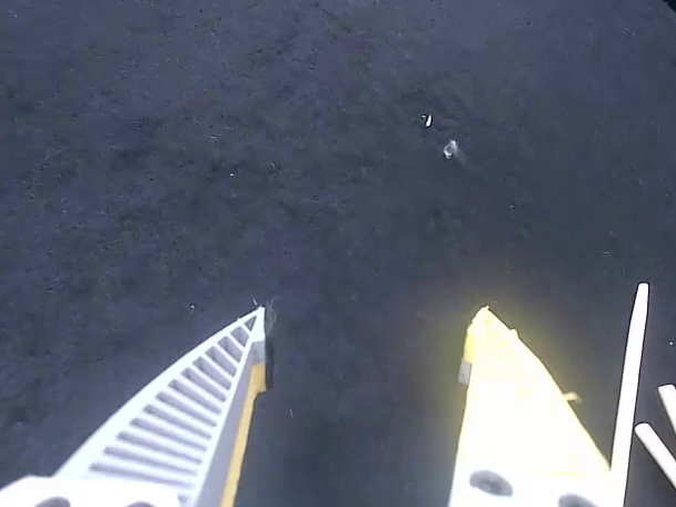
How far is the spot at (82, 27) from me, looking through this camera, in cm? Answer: 20.7
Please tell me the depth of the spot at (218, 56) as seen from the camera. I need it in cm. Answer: 22.2
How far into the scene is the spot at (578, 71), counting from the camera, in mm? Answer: 298
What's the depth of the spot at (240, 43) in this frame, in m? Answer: 0.228
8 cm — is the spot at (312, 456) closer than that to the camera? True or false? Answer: false
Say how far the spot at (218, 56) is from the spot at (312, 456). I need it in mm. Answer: 169
